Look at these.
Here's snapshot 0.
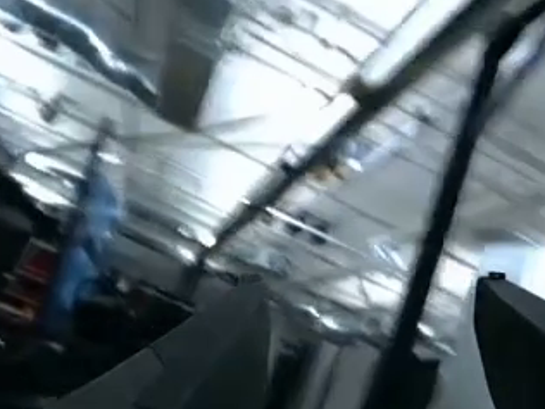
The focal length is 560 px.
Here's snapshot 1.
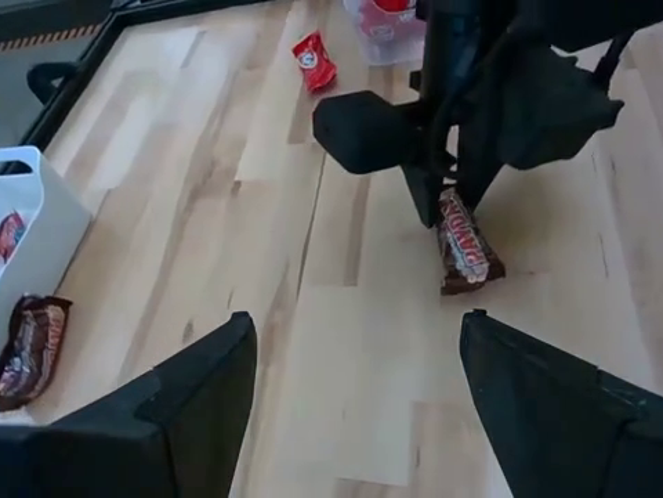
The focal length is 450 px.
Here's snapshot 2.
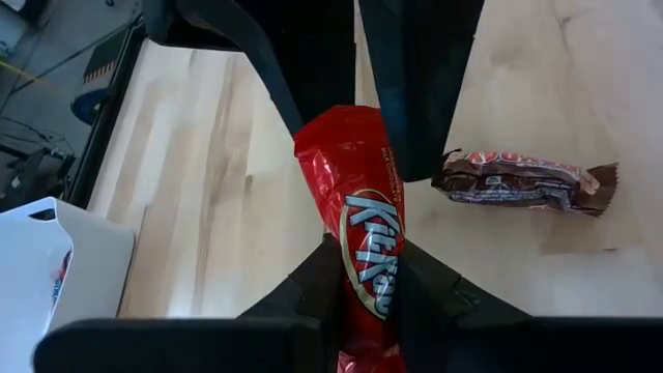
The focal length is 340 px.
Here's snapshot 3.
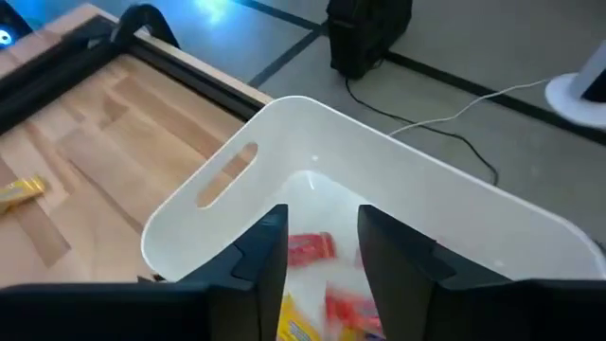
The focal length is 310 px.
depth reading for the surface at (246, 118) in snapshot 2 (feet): 1
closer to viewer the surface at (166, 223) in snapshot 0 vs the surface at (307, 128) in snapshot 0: surface at (307, 128) in snapshot 0
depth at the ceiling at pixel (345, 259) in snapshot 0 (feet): 11
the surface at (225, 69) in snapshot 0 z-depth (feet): 8
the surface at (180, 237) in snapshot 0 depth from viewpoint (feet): 13
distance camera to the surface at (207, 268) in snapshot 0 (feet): 13
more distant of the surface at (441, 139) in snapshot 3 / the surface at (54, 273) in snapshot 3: surface at (441, 139) in snapshot 3
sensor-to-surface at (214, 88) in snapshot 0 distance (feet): 8
